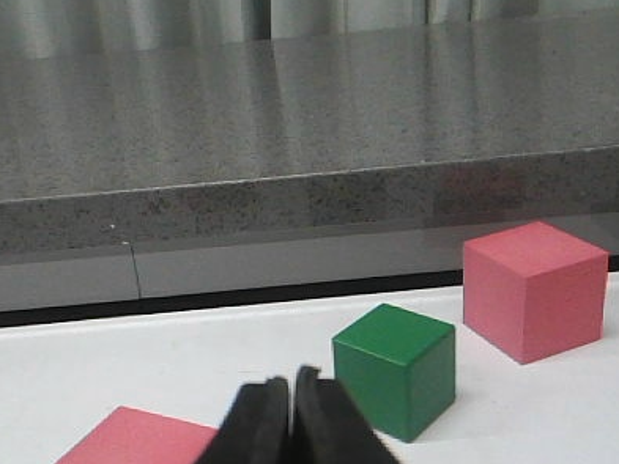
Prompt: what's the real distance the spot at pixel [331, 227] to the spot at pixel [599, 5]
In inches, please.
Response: 31.5 in

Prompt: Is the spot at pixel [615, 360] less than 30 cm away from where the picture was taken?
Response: No

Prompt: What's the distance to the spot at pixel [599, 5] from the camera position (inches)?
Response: 44.9 in

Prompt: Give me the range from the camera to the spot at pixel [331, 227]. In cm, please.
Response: 52.5 cm

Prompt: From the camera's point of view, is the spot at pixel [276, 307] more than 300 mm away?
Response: Yes

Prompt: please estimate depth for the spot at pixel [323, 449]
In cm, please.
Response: 8.9 cm

